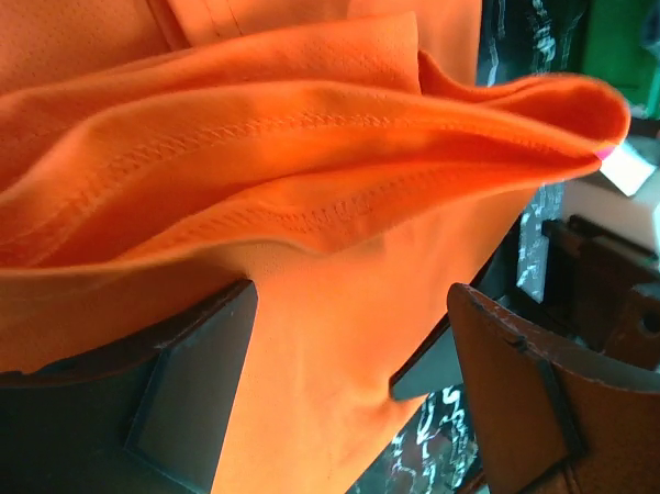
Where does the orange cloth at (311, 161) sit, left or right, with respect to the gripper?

left

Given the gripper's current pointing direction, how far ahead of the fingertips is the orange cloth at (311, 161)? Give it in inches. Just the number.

0.6

